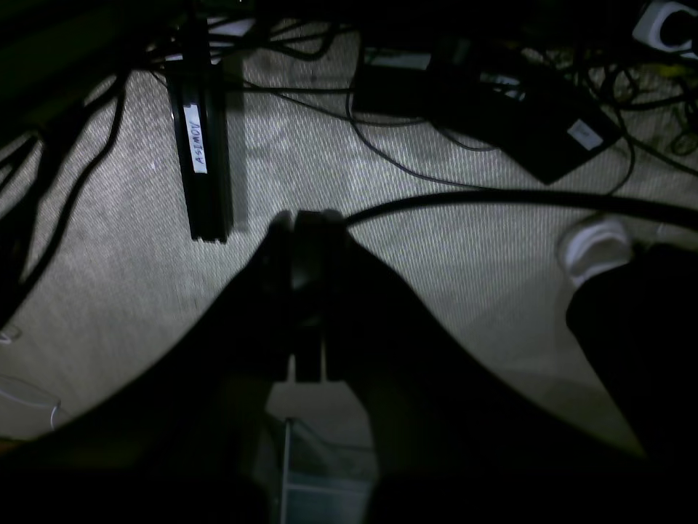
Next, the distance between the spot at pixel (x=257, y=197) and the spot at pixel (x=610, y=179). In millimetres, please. approx 553 mm
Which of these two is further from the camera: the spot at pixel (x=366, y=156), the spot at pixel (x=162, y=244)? Farther: the spot at pixel (x=162, y=244)
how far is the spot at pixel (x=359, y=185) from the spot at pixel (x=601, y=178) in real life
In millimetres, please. They're about 369 mm apart.
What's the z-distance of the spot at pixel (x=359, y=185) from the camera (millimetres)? The spot at pixel (x=359, y=185) sits about 647 mm away.
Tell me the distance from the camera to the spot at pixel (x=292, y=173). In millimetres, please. About 633 mm from the camera.
